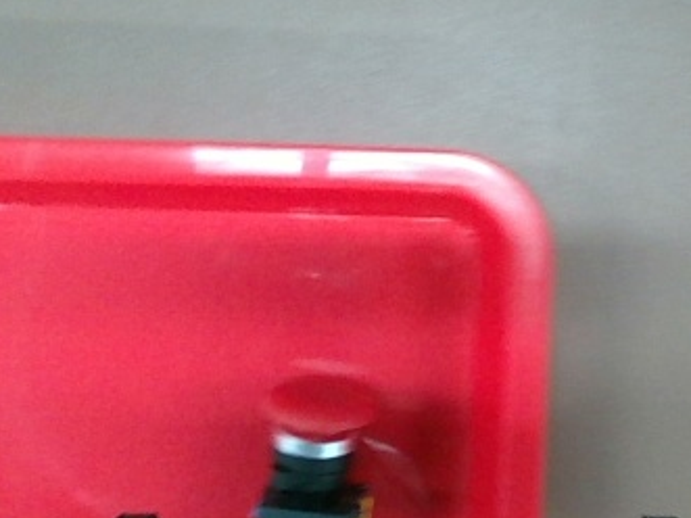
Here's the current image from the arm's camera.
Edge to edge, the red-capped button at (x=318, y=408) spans 4 centimeters.
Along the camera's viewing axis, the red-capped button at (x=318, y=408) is 29 centimeters out.
